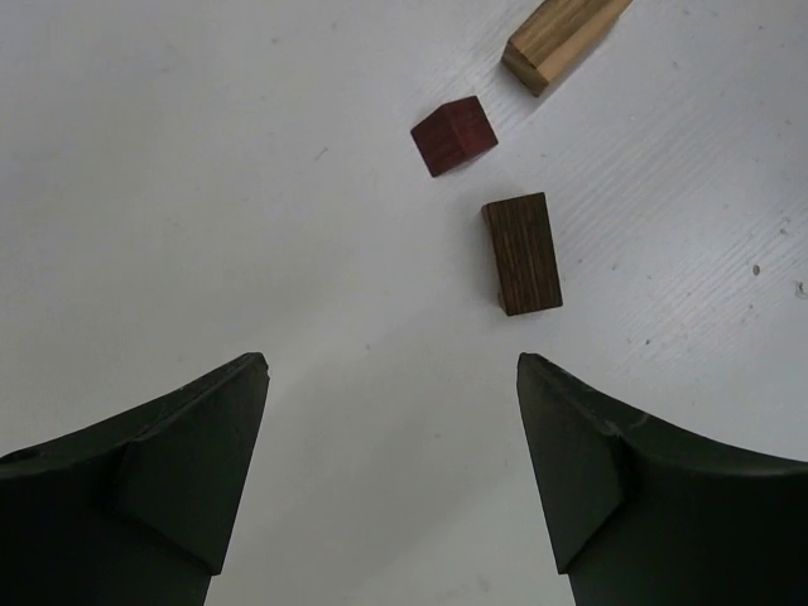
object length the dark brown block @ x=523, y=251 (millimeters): 58
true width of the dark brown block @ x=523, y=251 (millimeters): 30
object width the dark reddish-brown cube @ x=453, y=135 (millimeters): 40
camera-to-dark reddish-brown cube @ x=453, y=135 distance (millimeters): 255
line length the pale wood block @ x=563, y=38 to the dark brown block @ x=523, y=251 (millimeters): 103
